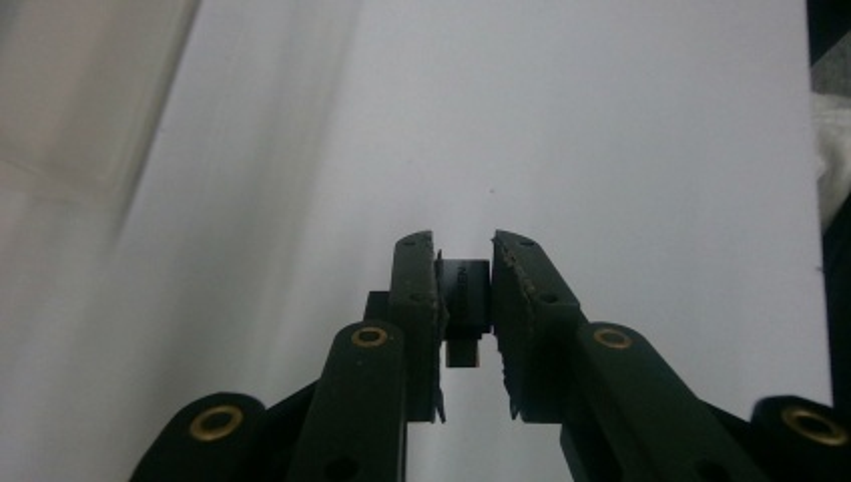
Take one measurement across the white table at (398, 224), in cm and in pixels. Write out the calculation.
Physical size ≈ 27.0 cm
Endpoints: (119, 243), (814, 197)
Apparent size = √((814 - 119)² + (243 - 197)²) = 697 px
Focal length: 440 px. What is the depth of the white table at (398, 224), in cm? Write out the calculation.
Depth = focal length · physical size / apparent size = 440 · 27.0 / 697 = 17.0 cm
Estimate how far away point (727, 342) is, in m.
0.160
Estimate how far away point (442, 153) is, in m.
0.173
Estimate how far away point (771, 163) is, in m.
0.180
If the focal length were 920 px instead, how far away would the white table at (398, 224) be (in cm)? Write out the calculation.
Depth = focal length · physical size / apparent size = 920 · 27.0 / 697 = 35.6 cm
